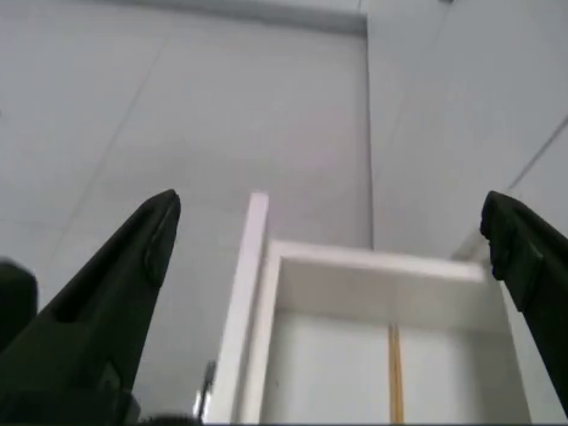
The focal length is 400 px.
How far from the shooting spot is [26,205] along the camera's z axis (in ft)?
3.56

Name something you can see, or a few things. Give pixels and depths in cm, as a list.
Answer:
- chopsticks [393,371]: 46.3 cm
- drawer [253,298]: 33.6 cm

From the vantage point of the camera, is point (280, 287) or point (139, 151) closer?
point (280, 287)

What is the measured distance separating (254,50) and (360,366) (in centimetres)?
124.9

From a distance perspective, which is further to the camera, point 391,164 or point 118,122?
point 118,122

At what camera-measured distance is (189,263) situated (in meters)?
0.96

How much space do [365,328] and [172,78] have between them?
117.3 centimetres

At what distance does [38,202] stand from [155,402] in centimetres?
64.3

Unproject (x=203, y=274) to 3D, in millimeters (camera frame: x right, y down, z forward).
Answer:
(-187, 144, 938)

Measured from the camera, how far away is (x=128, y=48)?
1503 millimetres

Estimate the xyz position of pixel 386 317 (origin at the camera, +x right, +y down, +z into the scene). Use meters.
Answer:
(0.124, 0.128, 0.480)

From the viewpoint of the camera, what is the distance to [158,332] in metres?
0.86

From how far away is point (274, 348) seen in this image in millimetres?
472

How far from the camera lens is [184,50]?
1466 mm

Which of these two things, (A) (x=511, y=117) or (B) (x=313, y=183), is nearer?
(A) (x=511, y=117)

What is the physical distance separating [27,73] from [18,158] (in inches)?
17.45

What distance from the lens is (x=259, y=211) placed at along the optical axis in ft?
1.23

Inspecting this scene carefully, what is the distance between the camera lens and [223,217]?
3.350 ft
